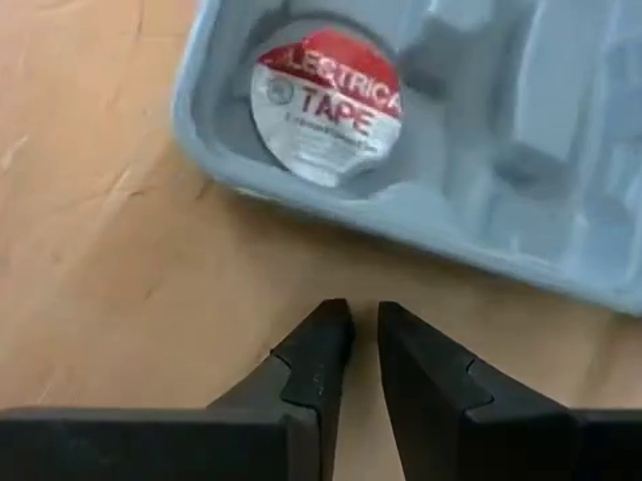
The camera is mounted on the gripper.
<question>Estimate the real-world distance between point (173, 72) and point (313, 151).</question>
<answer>~0.038 meters</answer>
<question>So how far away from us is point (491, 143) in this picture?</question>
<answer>~0.108 meters</answer>
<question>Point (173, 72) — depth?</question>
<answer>~0.098 meters</answer>
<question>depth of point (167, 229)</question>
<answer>~0.096 meters</answer>
